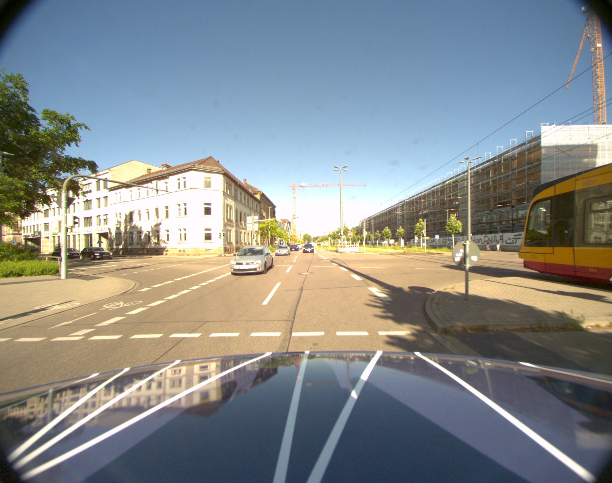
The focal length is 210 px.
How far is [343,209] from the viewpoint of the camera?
3091 centimetres

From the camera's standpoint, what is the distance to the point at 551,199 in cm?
659

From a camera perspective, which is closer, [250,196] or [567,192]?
[567,192]

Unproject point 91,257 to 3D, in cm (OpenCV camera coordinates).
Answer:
(-2301, 143, 2295)

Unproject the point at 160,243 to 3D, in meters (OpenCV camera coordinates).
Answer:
(-22.73, -0.02, 33.37)

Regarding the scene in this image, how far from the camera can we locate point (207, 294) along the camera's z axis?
749cm

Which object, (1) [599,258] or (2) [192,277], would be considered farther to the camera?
(2) [192,277]

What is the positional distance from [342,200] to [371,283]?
78.5 feet

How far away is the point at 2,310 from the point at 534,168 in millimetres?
65266

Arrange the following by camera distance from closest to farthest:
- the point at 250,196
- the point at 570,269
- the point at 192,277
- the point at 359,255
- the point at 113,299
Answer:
the point at 570,269 < the point at 113,299 < the point at 192,277 < the point at 359,255 < the point at 250,196

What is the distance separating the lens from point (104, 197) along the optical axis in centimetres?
4163

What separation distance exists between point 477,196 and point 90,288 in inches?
2827

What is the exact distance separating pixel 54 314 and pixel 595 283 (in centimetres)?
1414

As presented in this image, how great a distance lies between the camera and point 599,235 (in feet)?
18.2

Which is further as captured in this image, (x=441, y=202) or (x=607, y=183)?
(x=441, y=202)

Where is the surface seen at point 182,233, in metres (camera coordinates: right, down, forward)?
(-17.83, -1.52, 30.66)

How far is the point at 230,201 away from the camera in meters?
34.0

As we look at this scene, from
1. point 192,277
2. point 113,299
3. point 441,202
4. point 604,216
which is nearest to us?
point 604,216

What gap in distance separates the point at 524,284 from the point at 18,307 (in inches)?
602

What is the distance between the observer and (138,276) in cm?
1166

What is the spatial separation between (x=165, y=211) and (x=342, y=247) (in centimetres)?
2737

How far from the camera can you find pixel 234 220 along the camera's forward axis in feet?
117

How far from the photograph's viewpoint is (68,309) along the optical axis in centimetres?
618
